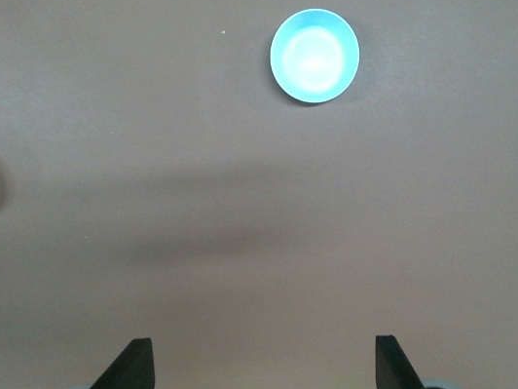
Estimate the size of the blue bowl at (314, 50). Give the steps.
Actual size ≈ 12.6 cm
Opposite edges: (314, 9), (314, 102)
Apparent size = 102 - 9 = 93 px
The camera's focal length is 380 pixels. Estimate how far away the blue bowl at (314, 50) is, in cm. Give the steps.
Depth = focal length * actual size / apparent size = 380 * 12.6 / 93 = 51.5 cm
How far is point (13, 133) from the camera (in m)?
0.579
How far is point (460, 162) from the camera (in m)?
0.575
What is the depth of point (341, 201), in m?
0.592
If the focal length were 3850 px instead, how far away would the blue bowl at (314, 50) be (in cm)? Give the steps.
Depth = focal length * actual size / apparent size = 3850 * 12.6 / 93 = 521.6 cm
